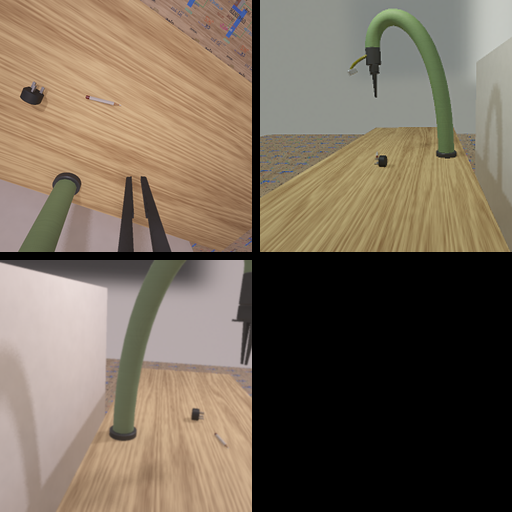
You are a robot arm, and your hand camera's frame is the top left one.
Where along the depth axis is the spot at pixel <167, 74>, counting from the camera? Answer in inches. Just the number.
14.1
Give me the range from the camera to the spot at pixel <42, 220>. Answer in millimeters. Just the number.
321
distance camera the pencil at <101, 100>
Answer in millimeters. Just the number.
367
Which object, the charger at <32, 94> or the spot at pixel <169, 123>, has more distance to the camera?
spot at pixel <169, 123>
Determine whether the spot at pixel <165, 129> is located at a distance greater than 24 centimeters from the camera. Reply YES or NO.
YES
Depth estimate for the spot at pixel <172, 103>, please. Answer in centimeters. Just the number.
38.6
